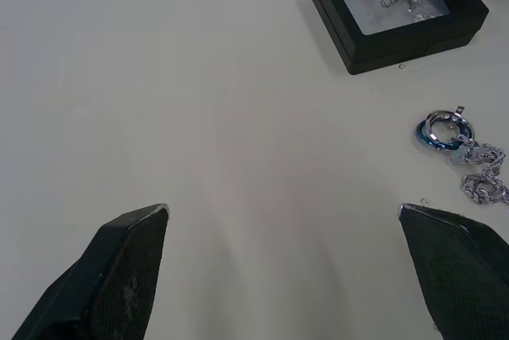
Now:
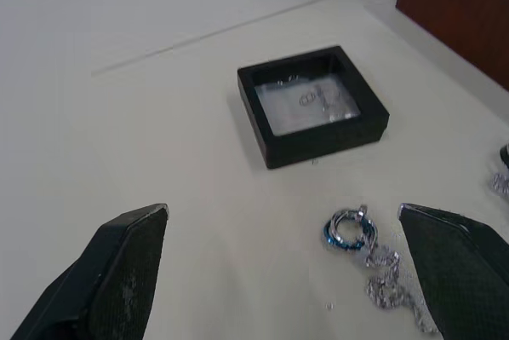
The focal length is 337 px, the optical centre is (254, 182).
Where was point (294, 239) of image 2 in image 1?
[385, 141]
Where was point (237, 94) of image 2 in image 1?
out of view
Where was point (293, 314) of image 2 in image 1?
[390, 208]
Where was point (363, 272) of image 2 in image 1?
[458, 171]
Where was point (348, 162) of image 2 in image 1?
[436, 66]
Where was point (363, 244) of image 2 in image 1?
[461, 143]
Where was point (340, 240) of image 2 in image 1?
[436, 139]
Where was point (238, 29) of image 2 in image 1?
out of view
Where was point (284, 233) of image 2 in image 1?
[374, 134]
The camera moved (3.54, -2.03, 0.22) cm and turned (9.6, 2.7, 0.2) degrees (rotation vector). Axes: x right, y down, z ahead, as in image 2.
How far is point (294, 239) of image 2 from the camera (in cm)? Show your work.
Same point in image 1: (385, 141)
Lens distortion: small
Without the rotation = (385, 141) rotated by (-9.6, -2.7, -0.2) degrees = (366, 197)
Shift in x = 366 - 294 = 72 px
Pixels from centre = 366 - 254 = 112 px
Depth = (focal length * move right - pixels from centre * move ahead) / shift = (337 * 3.54 - 112 * 0.22) / 72 = (1192.98 - 24.64) / 72 = 1168.34 / 72 = 16.2 cm
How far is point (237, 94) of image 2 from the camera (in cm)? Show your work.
Same point in image 1: out of view, so can't triangulate
Depth ~ 22.5 cm
